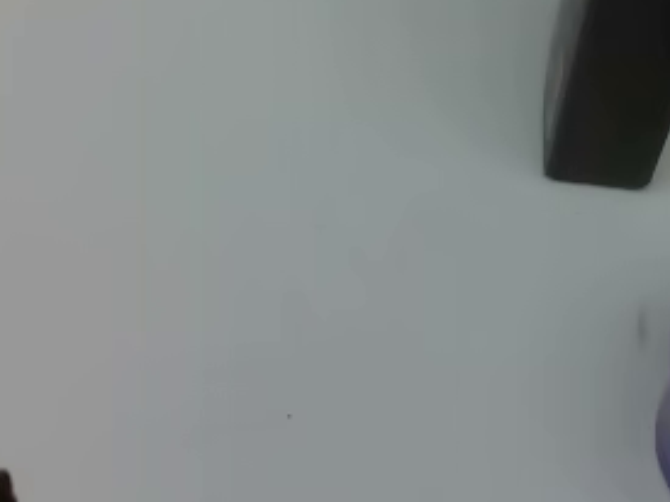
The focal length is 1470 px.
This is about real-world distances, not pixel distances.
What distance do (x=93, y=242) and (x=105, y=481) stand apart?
0.237 ft

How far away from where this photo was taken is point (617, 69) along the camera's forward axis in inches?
15.18

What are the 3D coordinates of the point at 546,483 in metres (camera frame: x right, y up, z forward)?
(0.055, -0.060, 0.387)

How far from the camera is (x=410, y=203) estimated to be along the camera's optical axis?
1.424ft

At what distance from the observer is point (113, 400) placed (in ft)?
1.30

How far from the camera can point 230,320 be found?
16.19 inches

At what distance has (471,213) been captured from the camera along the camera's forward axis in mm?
433

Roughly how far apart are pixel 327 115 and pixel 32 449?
13.3 centimetres

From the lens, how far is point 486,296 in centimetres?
41.7

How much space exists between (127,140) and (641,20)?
16.1 centimetres

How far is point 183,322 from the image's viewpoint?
41.1cm

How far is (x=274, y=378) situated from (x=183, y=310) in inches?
1.29

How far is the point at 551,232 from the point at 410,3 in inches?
3.83

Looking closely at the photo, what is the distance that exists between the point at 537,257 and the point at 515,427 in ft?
0.18

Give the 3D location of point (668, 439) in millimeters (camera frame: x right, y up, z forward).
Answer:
(84, -48, 374)

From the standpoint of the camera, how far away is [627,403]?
1.313ft

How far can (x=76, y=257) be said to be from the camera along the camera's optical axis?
16.60 inches

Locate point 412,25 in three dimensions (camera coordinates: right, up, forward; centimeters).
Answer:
(2.5, 7.3, 47.2)
